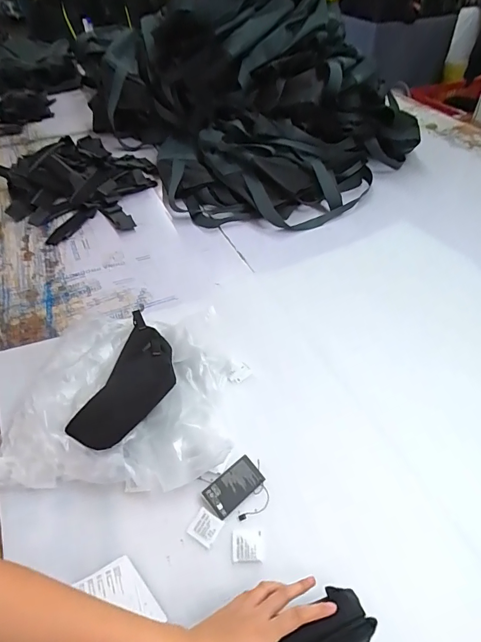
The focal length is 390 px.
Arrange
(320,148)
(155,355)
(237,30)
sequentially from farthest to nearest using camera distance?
(237,30) → (320,148) → (155,355)

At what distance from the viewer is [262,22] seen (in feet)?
4.776

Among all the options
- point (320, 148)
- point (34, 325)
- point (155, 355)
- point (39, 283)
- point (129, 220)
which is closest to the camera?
point (155, 355)

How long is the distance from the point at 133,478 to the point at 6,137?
163.6cm

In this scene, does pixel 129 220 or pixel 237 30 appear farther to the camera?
pixel 237 30

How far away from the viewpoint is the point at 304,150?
1291 mm

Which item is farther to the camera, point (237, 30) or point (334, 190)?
point (237, 30)

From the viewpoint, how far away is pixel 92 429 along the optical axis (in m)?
0.606

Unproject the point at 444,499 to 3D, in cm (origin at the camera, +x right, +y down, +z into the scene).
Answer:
(39.2, 34.1, 75.1)

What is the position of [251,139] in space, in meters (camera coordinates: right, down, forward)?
(0.036, -0.582, 1.260)

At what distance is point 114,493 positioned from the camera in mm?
582

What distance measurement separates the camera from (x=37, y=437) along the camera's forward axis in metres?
0.621

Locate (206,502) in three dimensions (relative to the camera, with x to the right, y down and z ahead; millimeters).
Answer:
(-50, 266, 576)

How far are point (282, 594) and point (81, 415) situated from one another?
1.246 feet

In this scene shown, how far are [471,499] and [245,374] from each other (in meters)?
0.491

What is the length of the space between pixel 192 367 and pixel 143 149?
1.171 meters

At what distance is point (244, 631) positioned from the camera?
39.2 cm

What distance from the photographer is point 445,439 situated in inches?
30.37

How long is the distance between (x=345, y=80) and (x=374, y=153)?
9.99 inches

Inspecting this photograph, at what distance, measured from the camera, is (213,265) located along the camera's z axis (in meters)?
0.995

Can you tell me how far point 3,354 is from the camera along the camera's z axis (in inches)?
31.36

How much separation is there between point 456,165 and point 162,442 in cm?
156.0

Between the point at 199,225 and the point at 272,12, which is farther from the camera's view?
the point at 272,12
